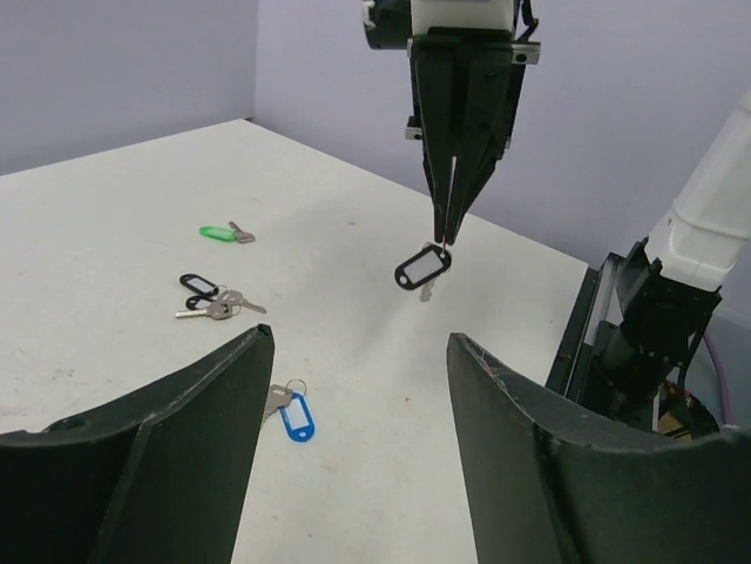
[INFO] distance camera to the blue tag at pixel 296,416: 38 centimeters
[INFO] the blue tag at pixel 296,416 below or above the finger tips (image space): Below
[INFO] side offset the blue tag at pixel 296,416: Left by 6 centimeters
